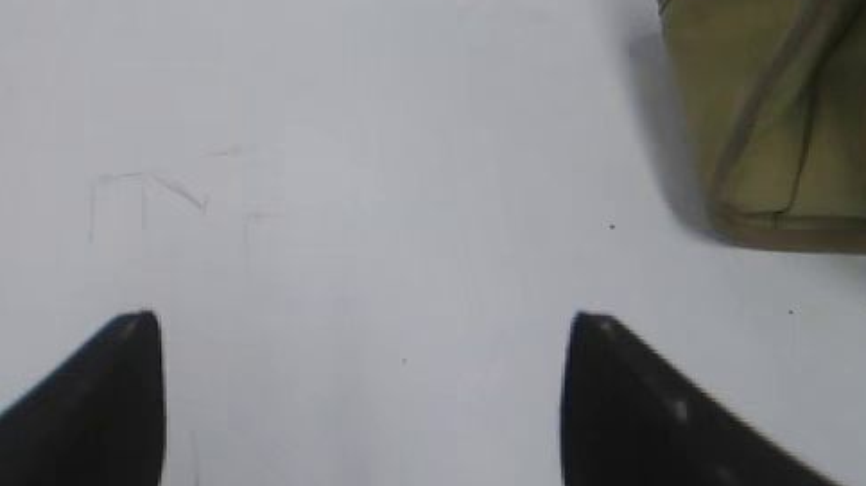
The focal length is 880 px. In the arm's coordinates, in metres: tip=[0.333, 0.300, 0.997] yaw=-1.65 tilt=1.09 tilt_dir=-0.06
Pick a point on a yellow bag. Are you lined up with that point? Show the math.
Yellow bag: pixel (802, 45)
Going straight down, the gripper lands: below the picture
Offset right in the picture ≈ 0.167 m
Offset up in the picture ≈ 0.199 m
Picture right, in the arm's axes = (cos(yaw), sin(yaw)) = (cos(-1.65), sin(-1.65)) = (-0.079, -0.997)
Picture up, in the arm's axes = (-sin(yaw), cos(yaw)) = (0.997, -0.079)
Move = offset right · picture right + offset up · picture up = 0.167 · (-0.079, -0.997) + 0.199 · (0.997, -0.079) = (0.185, -0.182) m
Goal = tip + move = (0.333, 0.300) + (0.185, -0.182) = (0.518, 0.118) m
Length of the move = √(0.185² + (-0.182)²) = 0.260 m
Lined up (within 0.02 m)? 0.260 ≥ 0.02, so no
